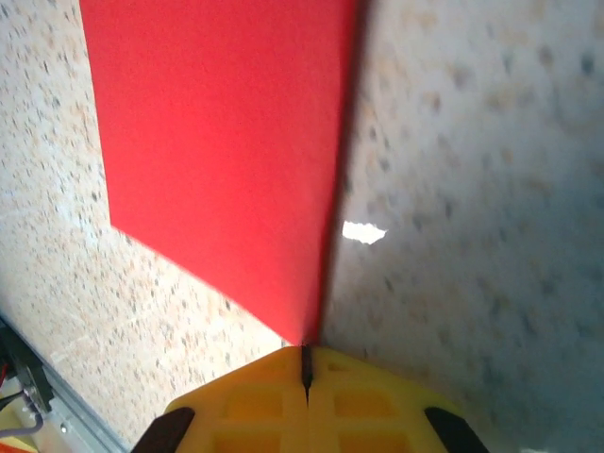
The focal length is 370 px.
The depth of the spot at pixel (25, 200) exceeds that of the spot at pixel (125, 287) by 4.5 cm.
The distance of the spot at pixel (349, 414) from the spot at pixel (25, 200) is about 21.4 cm.
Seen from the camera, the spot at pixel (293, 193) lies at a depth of 8.1 cm.
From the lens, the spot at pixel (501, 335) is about 6.3 cm away.
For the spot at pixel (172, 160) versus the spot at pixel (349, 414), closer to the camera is the spot at pixel (349, 414).
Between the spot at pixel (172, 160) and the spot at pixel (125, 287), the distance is 7.8 cm.
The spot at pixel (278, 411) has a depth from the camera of 6.8 cm.
